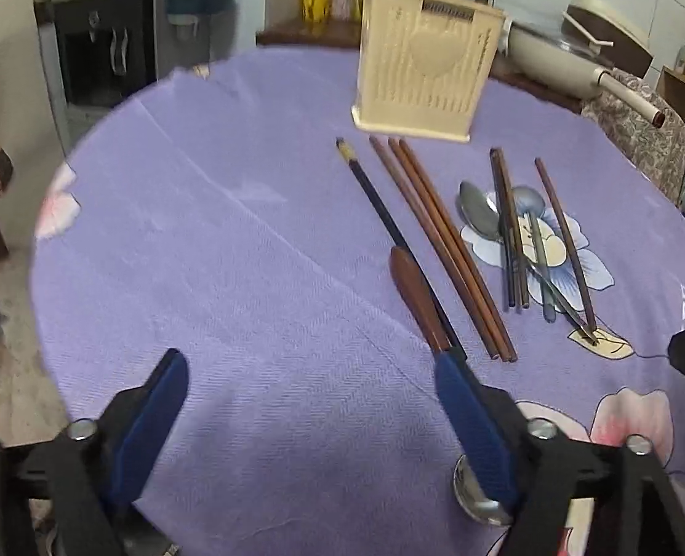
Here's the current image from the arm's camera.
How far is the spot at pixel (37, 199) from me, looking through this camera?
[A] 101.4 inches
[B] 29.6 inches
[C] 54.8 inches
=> B
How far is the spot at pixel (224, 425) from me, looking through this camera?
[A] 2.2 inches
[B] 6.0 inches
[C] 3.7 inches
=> B
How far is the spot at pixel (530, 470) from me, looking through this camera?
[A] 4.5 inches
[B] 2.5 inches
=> B
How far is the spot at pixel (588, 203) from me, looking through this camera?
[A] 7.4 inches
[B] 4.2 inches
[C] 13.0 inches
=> C
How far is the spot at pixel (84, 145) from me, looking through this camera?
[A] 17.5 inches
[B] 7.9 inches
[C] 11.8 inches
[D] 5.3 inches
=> C
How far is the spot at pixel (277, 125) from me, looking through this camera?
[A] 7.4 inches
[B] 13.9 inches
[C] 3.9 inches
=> B
